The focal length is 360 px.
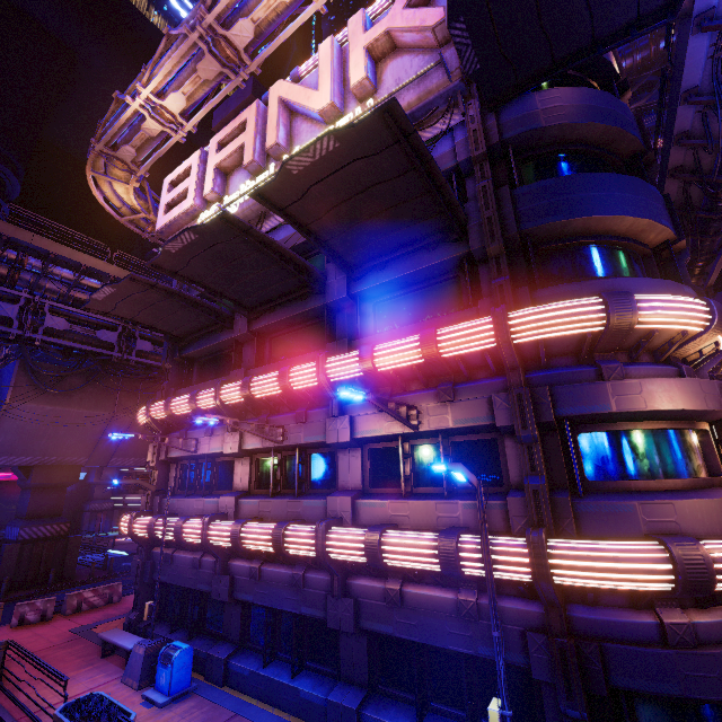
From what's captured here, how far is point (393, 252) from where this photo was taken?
11078mm

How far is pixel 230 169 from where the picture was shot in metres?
16.3

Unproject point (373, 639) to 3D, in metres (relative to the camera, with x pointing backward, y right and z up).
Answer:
(-9.35, 0.34, -7.20)

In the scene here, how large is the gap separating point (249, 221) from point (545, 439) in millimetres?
14049

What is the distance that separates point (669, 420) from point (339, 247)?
9263 mm

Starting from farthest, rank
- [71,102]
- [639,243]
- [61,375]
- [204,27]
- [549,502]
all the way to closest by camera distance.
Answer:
[71,102], [61,375], [204,27], [639,243], [549,502]

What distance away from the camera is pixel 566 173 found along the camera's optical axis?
10.0 m

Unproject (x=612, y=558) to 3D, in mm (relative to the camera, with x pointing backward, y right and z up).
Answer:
(-6176, 4294, -3387)

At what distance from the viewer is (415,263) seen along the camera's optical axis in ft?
35.3

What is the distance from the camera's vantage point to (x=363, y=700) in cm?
881

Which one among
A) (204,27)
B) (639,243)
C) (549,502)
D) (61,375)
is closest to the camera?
(549,502)

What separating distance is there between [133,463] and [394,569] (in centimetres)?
2830

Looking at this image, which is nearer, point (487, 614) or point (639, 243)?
point (487, 614)

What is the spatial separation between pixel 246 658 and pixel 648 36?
5511 centimetres

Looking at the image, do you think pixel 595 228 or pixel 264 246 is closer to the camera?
pixel 595 228

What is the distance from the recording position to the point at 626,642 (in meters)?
6.43

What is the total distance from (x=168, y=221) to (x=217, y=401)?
1013 cm

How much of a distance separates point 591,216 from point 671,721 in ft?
33.3

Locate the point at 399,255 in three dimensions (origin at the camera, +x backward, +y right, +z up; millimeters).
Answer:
(-10906, 1176, 3187)

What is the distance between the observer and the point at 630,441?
7785mm

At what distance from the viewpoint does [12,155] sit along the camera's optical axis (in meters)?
48.5

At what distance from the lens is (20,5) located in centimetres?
4866

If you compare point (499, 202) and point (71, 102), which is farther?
point (71, 102)
